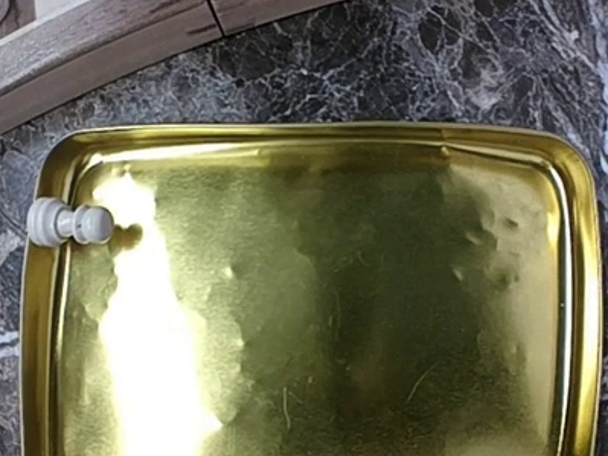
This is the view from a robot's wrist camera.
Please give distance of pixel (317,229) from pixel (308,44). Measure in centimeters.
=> about 6.5 centimeters
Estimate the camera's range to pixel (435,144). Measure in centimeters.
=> about 15.5 centimeters
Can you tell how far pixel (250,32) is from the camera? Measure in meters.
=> about 0.175 meters
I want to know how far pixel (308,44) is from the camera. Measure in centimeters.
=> about 17.2 centimeters
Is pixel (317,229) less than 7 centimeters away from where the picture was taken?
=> no
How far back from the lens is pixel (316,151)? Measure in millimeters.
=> about 160 millimeters
